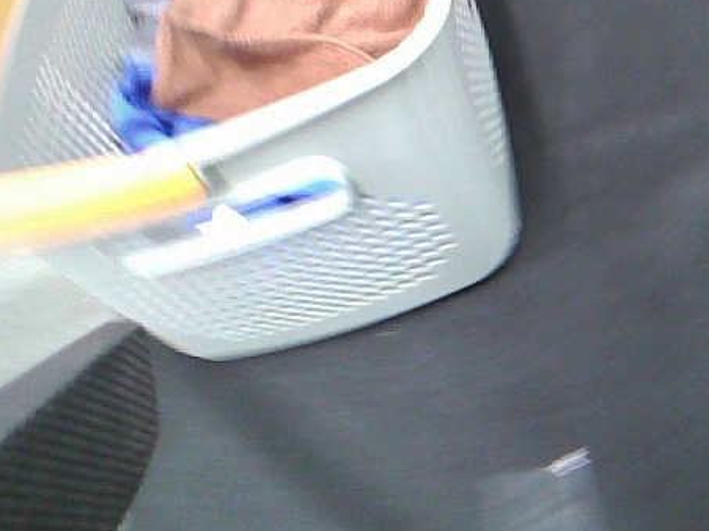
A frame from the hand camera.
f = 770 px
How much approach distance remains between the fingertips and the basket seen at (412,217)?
The basket is 25.0 cm ahead.
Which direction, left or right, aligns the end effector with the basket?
I'd say left.
